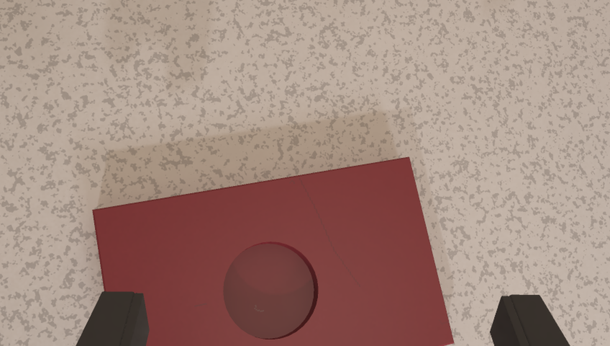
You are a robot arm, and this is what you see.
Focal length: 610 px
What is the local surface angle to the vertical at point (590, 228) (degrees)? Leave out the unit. 90
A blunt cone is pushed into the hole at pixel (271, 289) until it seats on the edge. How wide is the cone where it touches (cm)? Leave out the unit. 2.6
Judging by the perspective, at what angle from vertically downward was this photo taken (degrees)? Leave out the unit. 17
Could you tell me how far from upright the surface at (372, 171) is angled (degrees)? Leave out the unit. 90
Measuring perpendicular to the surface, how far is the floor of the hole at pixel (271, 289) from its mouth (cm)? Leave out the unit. 0.6
